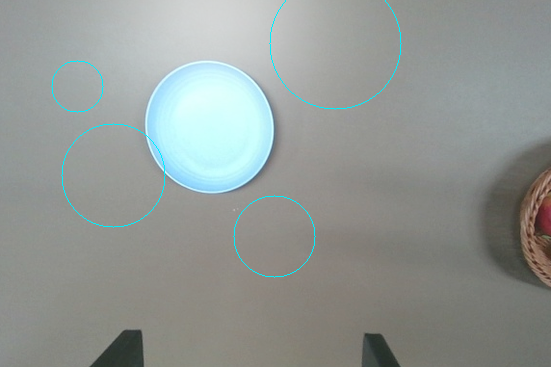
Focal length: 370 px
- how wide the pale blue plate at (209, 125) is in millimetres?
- Around 201 mm, I'd say.
